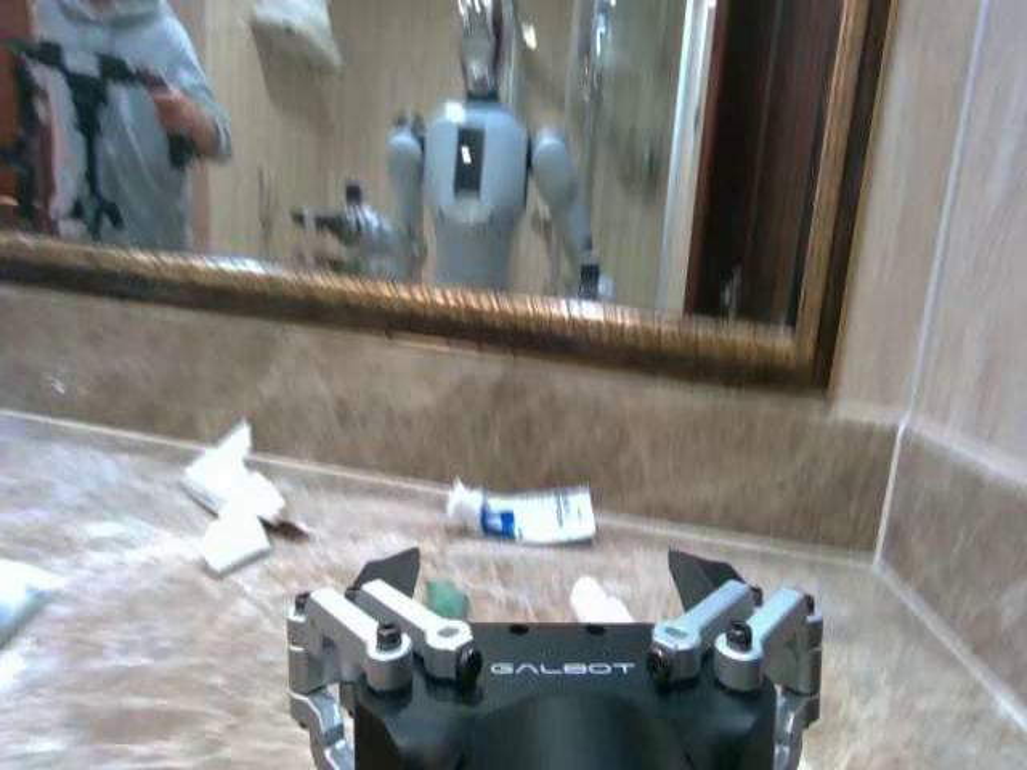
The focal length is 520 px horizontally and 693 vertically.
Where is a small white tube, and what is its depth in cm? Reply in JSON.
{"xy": [557, 514], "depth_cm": 54.6}
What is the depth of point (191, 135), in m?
1.40
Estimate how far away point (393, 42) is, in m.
2.17
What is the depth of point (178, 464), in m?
0.61
